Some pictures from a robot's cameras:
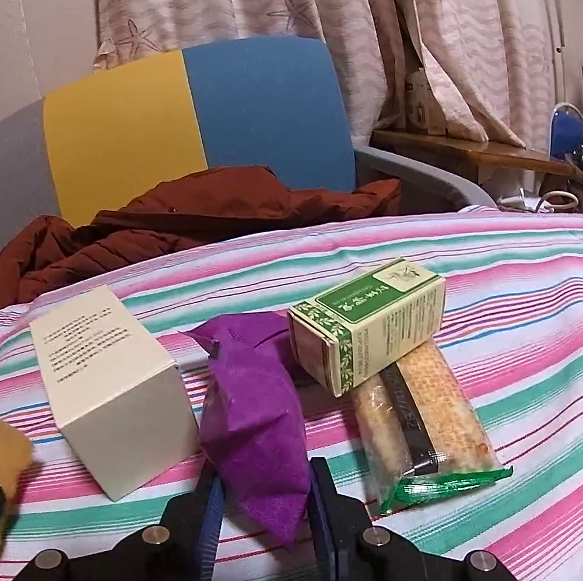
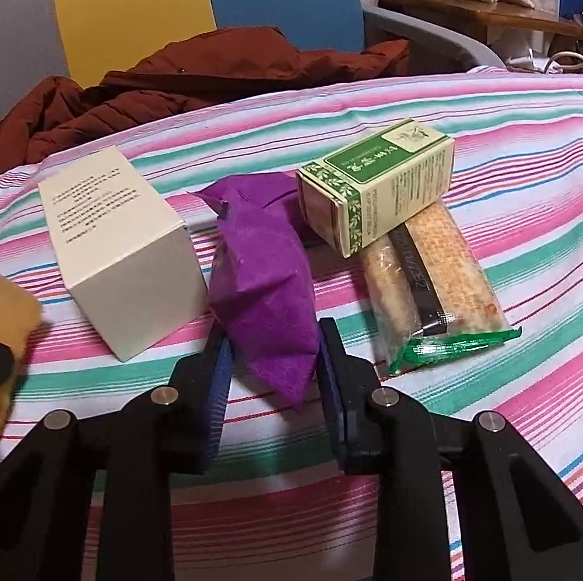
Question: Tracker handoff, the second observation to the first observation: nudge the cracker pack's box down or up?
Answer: down

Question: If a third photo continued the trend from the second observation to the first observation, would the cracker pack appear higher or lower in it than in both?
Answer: lower

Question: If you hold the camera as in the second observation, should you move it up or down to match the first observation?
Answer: up

